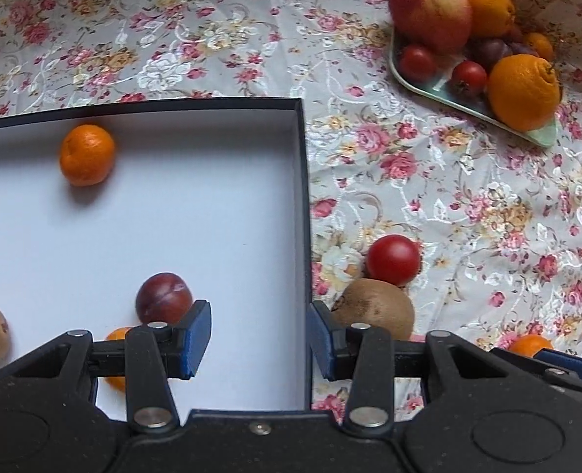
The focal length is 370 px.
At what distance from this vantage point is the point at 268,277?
232 mm

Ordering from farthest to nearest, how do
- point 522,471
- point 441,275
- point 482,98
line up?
point 482,98, point 441,275, point 522,471

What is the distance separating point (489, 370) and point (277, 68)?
10.45 inches

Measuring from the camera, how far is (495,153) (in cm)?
27.4

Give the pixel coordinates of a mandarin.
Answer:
[87, 154]

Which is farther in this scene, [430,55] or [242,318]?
[430,55]

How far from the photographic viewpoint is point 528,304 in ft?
0.810

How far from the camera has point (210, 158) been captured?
24.5 cm

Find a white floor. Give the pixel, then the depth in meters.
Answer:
[63, 247], 0.223 meters

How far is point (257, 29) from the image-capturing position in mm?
283

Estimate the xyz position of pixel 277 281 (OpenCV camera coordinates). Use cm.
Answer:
(-0.9, 2.8, 23.3)

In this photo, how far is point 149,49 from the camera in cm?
27.1

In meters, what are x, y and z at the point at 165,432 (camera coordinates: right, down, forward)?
(-0.022, 0.035, 0.056)

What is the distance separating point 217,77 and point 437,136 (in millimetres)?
182

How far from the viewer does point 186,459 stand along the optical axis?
0.164 feet

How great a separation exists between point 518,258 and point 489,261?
1.15 inches

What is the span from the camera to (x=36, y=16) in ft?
0.807

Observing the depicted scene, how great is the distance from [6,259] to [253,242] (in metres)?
0.191

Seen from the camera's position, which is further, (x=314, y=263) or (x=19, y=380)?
(x=314, y=263)

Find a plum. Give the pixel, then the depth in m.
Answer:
[163, 297], 0.197 m
